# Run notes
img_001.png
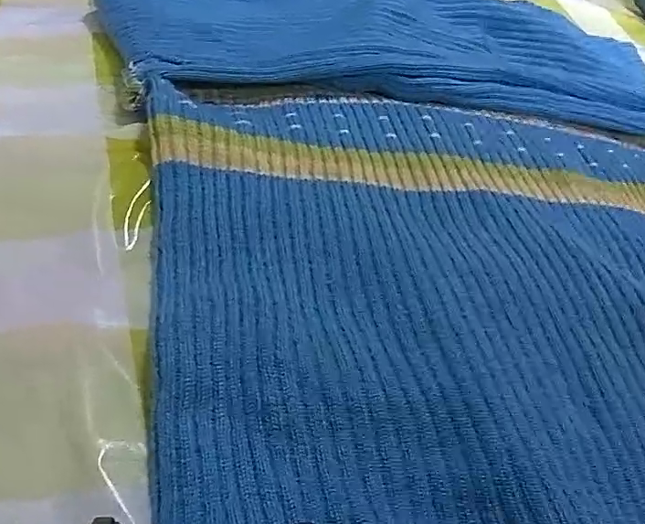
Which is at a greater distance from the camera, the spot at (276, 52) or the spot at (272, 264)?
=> I'd go with the spot at (276, 52).
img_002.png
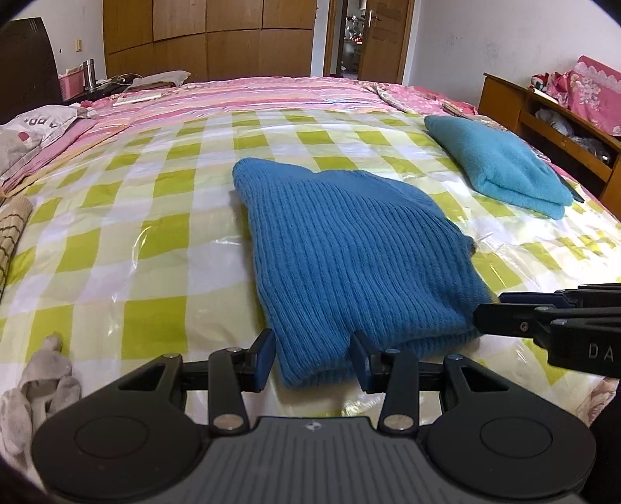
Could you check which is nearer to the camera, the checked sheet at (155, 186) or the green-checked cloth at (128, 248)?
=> The green-checked cloth is closest.
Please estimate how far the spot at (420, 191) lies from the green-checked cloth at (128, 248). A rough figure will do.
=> Just about 12 inches.
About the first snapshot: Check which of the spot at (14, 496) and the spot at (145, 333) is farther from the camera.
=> It's the spot at (145, 333).
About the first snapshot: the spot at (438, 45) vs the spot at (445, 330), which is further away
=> The spot at (438, 45) is further away.
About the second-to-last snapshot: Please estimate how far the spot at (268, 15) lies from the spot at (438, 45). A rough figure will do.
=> Around 4 inches, point to point.
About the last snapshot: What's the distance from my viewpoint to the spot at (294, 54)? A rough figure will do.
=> Approximately 72 inches.
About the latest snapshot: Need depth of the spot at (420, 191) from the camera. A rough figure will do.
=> The depth is 12 inches.
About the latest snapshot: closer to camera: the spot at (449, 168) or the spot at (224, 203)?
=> Looks like the spot at (224, 203).
